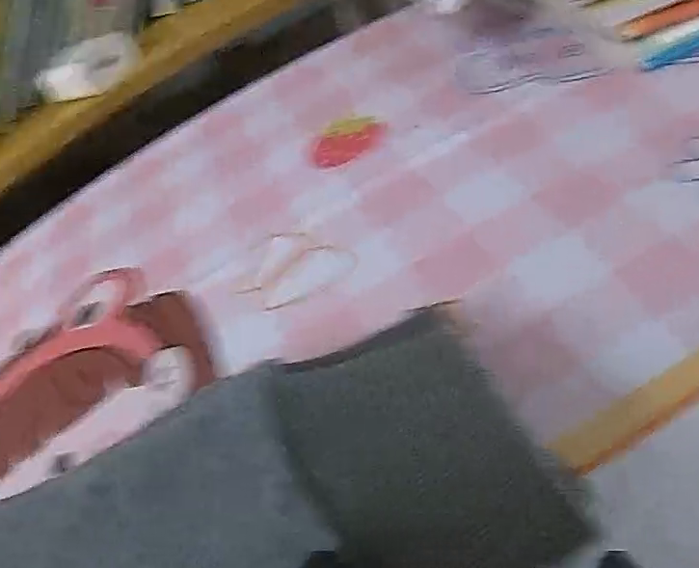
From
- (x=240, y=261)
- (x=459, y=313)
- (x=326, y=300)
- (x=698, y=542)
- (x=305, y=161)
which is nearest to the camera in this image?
(x=698, y=542)

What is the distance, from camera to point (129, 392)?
0.280m

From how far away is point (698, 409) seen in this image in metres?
0.178

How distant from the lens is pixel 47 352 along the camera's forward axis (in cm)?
32.8

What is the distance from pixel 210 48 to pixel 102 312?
20.2 cm

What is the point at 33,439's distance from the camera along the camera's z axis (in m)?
0.288

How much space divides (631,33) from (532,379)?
0.178 metres

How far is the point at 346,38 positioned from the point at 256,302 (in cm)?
22.2

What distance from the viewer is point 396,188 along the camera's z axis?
0.300 metres

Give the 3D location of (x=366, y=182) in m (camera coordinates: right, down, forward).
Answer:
(0.007, -0.044, 0.311)

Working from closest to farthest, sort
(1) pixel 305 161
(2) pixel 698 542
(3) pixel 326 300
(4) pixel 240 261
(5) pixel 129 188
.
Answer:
(2) pixel 698 542 → (3) pixel 326 300 → (4) pixel 240 261 → (1) pixel 305 161 → (5) pixel 129 188

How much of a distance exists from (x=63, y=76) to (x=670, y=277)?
15.25 inches

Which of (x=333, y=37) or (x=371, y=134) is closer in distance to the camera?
(x=371, y=134)

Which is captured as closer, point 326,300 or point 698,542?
point 698,542

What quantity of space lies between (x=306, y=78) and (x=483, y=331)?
9.44 inches

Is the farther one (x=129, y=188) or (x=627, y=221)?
(x=129, y=188)

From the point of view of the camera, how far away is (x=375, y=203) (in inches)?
11.76

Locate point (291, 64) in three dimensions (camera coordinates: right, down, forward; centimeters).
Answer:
(-4.2, -15.0, 47.7)

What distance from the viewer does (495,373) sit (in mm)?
214

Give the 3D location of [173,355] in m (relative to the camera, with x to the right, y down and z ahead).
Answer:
(-0.071, 0.027, 0.283)

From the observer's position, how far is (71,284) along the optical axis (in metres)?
0.360

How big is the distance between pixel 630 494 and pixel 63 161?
1.561 feet

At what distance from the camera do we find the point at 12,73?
1.511 ft
